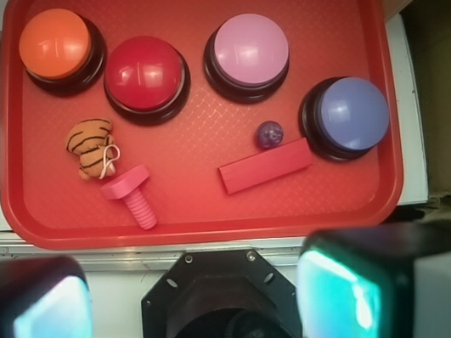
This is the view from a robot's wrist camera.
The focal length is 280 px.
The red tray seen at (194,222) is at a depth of 283 millimeters.
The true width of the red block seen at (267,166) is 28 millimeters.
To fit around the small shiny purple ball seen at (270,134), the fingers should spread 25 millimeters.
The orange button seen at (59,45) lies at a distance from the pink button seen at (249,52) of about 177 millimeters.
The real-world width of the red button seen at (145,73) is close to 72 millimeters.
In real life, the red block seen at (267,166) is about 92 millimeters long.
